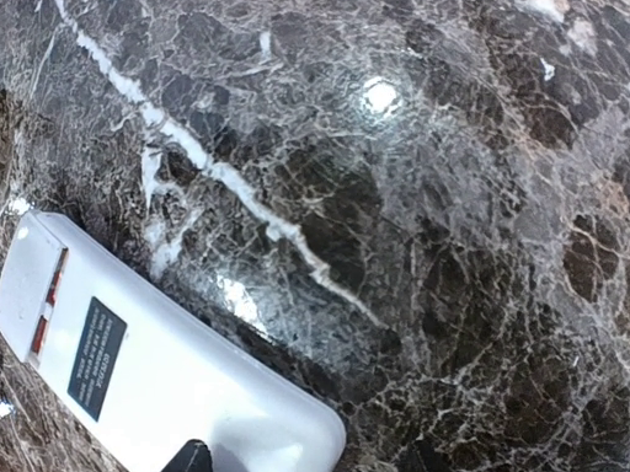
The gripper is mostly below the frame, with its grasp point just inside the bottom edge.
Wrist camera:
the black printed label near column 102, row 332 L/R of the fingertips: left
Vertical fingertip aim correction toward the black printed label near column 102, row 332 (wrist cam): up
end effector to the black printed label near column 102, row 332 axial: 1 in
